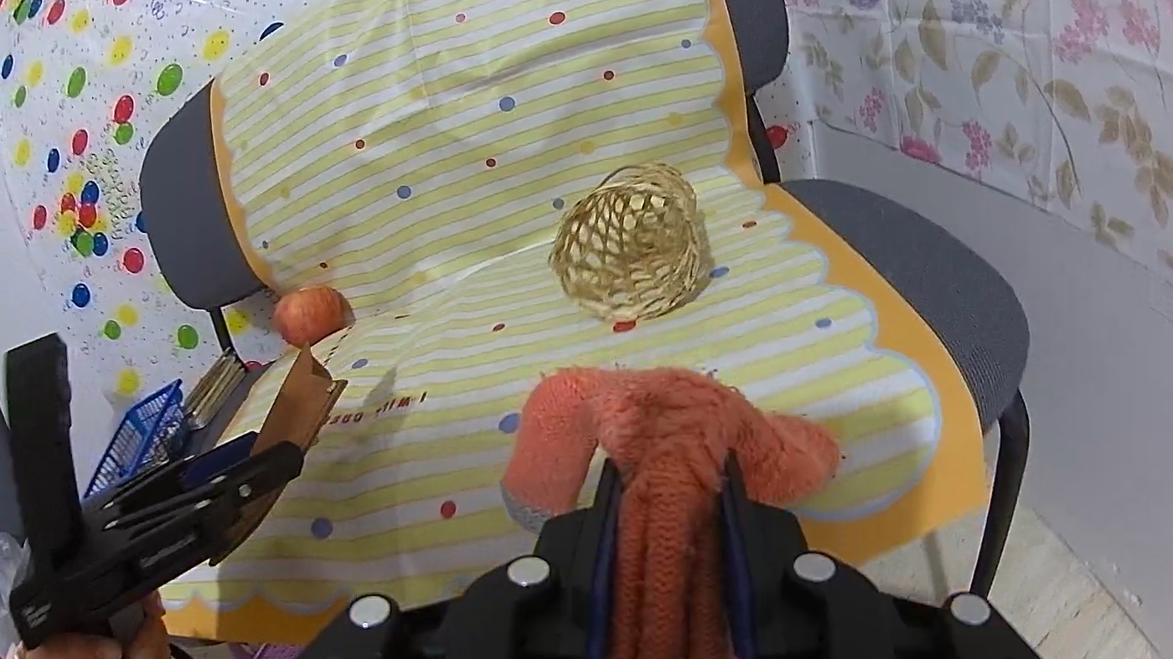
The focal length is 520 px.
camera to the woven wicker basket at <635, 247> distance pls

approx. 0.301m

